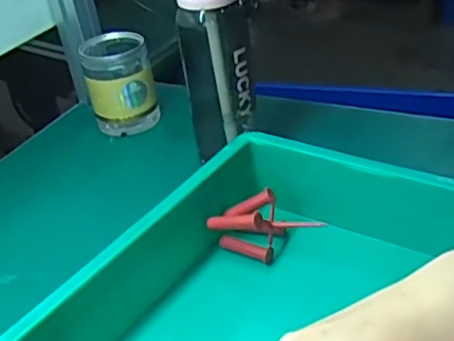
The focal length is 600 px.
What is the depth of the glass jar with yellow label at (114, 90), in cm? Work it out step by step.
Edges: (109, 32), (132, 134)
Actual size ≈ 13.8 cm
Size in the image = √((132 - 109)² + (134 - 32)²) = 105 px
Depth = focal length · actual size / size in the image = 600 · 13.8 / 105 = 78.9 cm
